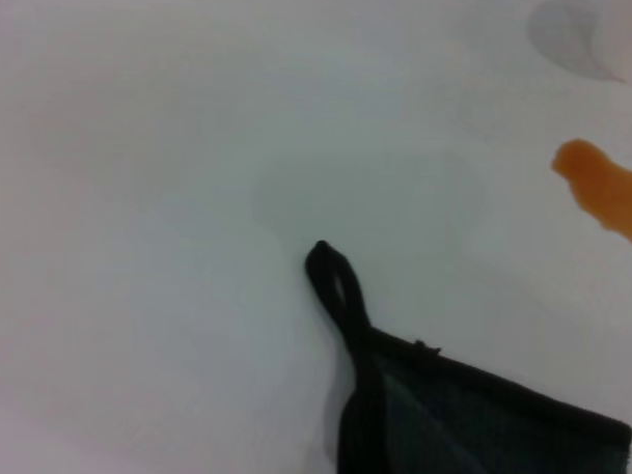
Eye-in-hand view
- the point at (138, 252) distance from the point at (557, 269) (cm): 17
- the rag at (468, 423) distance from viewpoint (cm): 21
